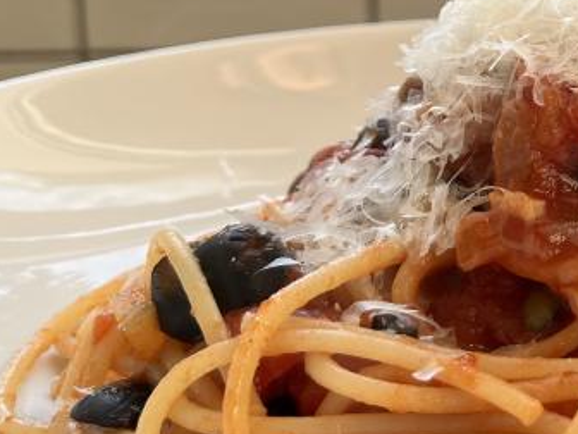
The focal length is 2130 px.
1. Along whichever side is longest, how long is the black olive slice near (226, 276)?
1.8cm.
